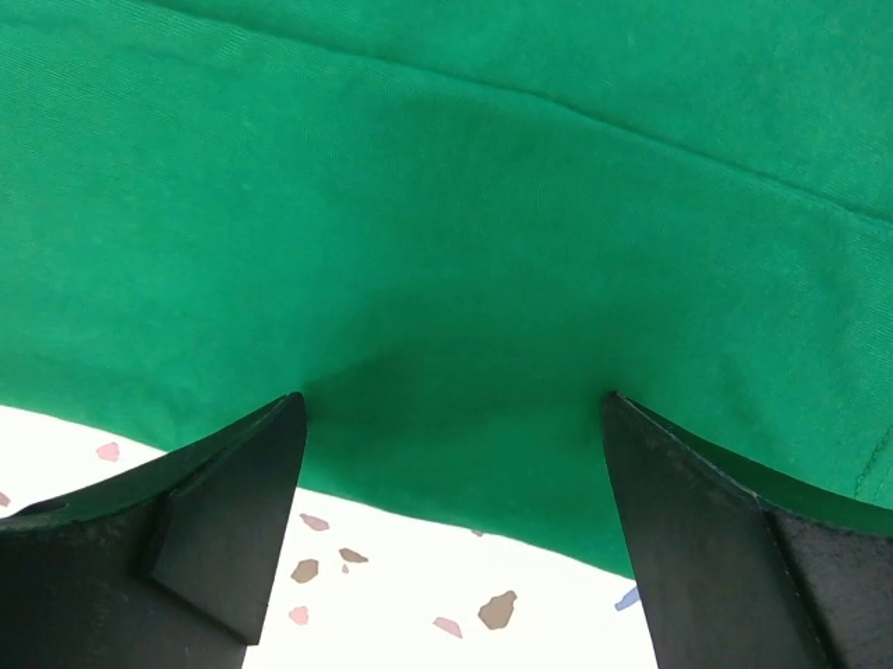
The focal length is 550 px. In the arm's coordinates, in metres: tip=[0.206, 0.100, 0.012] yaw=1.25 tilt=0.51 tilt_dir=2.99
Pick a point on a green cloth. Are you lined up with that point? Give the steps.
Green cloth: at (456, 219)
Spot straight below the gripper: (453, 402)
Offset right in the image ≈ 0.001 m
Offset up in the image ≈ 0.051 m
Image right, in the arm's axes = (cos(yaw), sin(yaw)) = (cos(1.25), sin(1.25)) = (0.315, 0.949)
Image up, in the arm's axes = (-sin(yaw), cos(yaw)) = (-0.949, 0.315)
Move = offset right × image right + offset up × image up = 0.001 × (0.315, 0.949) + 0.051 × (-0.949, 0.315) = (-0.048, 0.017) m
Goal = tip + move = (0.206, 0.100) + (-0.048, 0.017) = (0.158, 0.117) m
Length of the move = √((-0.048)² + 0.017²) = 0.051 m
Lined up (within 0.02 m)? 0.051 ≥ 0.02, so no
